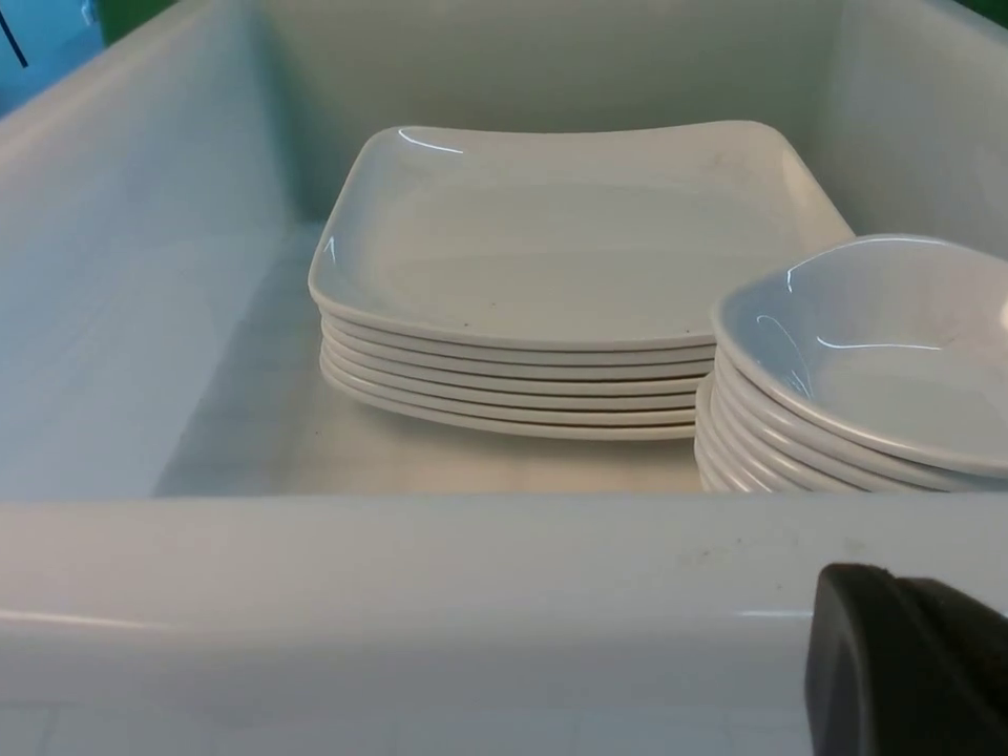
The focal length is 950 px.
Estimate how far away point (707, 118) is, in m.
0.580
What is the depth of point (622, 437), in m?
0.370
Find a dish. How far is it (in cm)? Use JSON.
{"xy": [635, 218], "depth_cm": 49.8}
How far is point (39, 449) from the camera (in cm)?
31.7
